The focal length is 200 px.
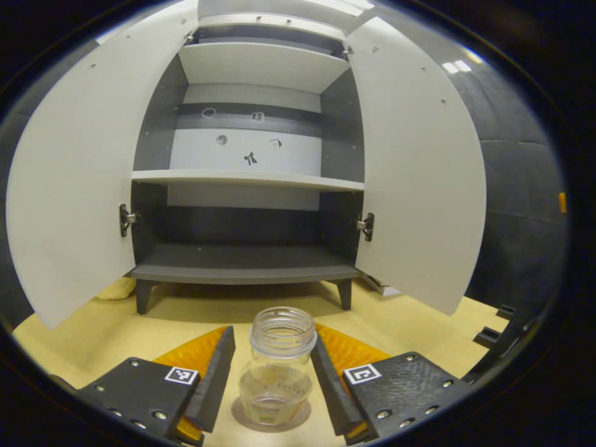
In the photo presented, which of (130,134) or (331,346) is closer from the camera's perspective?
(331,346)

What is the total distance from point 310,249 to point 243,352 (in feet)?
1.181

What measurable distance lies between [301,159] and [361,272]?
0.465 meters

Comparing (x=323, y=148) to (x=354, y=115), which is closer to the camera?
(x=354, y=115)

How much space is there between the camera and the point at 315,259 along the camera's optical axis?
491 millimetres

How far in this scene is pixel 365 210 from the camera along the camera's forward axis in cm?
41.3

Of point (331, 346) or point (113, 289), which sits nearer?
point (331, 346)

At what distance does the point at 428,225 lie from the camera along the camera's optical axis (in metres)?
0.257

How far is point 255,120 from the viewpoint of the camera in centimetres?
58.2

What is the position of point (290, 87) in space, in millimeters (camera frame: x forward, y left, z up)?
(586, 6, 580)

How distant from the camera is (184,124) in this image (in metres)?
0.504

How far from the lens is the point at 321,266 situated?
443 millimetres

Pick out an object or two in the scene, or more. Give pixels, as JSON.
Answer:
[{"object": "cabinet", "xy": [246, 186]}, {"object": "coaster", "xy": [302, 416]}, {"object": "bottle", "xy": [275, 366]}]

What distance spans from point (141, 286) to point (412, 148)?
599 mm

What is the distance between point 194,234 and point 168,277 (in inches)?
10.32

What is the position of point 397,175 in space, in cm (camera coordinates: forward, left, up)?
(32.0, -18.3, 9.7)

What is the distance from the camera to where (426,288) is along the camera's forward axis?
24.3 cm

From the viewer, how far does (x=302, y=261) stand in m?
0.473
